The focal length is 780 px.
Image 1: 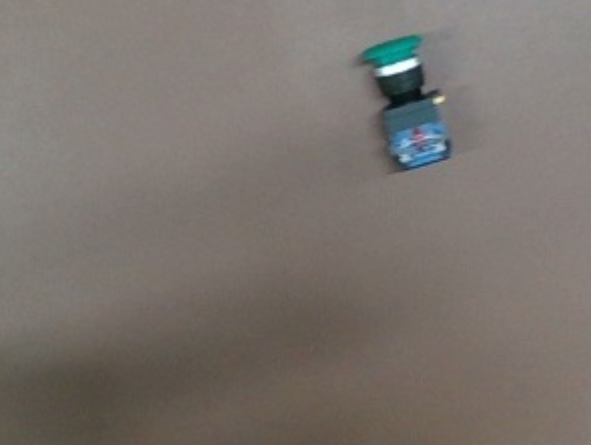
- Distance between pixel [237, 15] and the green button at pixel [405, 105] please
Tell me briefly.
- Close to 12 centimetres.
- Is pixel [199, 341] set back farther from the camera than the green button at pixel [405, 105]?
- Yes
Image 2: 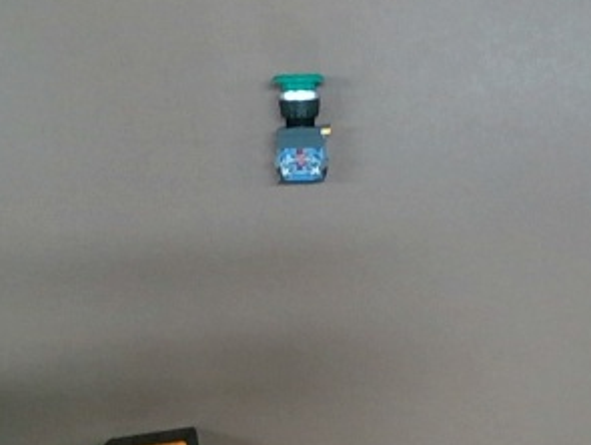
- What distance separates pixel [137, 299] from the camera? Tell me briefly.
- 62 centimetres, roughly.
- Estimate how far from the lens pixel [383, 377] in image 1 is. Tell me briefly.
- Maybe 54 centimetres.
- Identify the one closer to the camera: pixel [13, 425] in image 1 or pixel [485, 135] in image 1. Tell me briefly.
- Closer: pixel [485, 135] in image 1
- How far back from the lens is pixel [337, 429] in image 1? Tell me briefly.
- About 55 centimetres from the camera.
